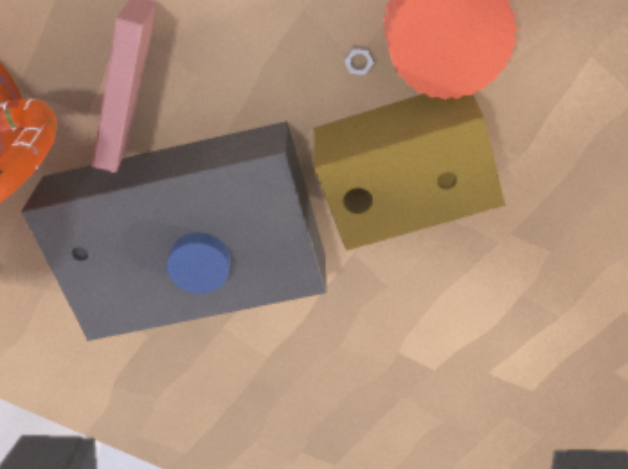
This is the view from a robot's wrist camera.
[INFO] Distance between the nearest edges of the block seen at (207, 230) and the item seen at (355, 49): 33 mm
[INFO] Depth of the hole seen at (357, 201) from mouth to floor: 15 mm
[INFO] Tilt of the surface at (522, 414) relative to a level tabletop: 0°
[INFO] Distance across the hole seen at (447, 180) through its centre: 7 mm
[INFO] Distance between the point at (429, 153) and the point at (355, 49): 49 mm
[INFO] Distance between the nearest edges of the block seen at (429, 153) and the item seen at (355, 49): 17 mm
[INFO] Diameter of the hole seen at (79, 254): 7 mm
